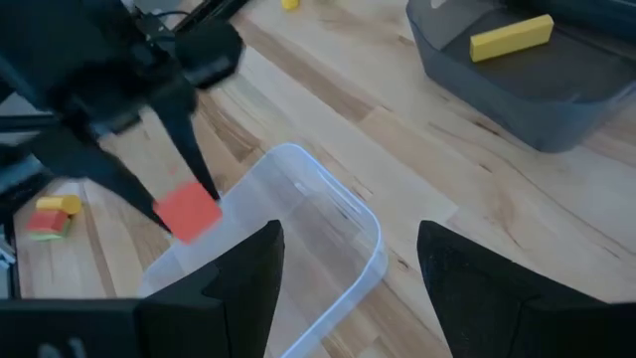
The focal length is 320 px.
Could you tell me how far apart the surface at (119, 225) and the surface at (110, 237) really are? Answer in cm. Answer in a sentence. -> The Euclidean distance from the surface at (119, 225) to the surface at (110, 237) measures 2.0cm.
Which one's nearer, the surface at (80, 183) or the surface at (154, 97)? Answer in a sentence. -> The surface at (80, 183) and the surface at (154, 97) differ in depth, and the closer of them is the surface at (154, 97).
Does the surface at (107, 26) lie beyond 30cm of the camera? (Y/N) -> N.
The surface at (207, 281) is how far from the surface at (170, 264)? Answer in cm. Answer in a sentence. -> Between the surface at (170, 264) and the surface at (207, 281), the distance is 26.7cm.
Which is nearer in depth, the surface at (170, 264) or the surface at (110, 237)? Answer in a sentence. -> Looking at the surface at (170, 264) and the surface at (110, 237), what sits nearer the lens is the surface at (170, 264).
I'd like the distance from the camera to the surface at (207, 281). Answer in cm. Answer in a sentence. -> From the lens, the surface at (207, 281) is about 6.5cm away.
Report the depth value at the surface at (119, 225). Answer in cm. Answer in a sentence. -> The range from the camera to the surface at (119, 225) is 45.0cm.
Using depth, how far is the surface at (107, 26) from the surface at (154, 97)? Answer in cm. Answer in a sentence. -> In the real scene, the surface at (107, 26) and the surface at (154, 97) are separated by 5.6cm, point to point.
